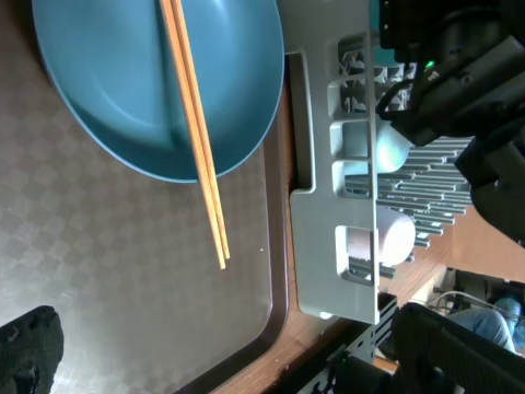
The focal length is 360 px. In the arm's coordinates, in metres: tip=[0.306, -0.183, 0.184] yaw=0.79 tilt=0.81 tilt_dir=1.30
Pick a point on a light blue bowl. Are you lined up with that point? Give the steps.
Light blue bowl: pixel (102, 36)
Spot straight below the gripper: (29, 225)
Gap right in the picture ~ 0.051 m
Gap up in the picture ~ 0.132 m
Picture right, in the arm's axes = (cos(yaw), sin(yaw)) = (cos(0.79), sin(0.79)) = (0.704, 0.710)
Picture up, in the arm's axes = (-sin(yaw), cos(yaw)) = (-0.710, 0.704)
Move = gap right * picture right + gap up * picture up = 0.051 * (0.704, 0.710) + 0.132 * (-0.710, 0.704) = (-0.058, 0.129) m
Goal = tip + move = (0.306, -0.183) + (-0.058, 0.129) = (0.248, -0.054) m
Distance to move = sqrt((-0.058)**2 + 0.129**2) = 0.141 m
Lined up (within 0.02 m)? 0.141 >= 0.02, so no
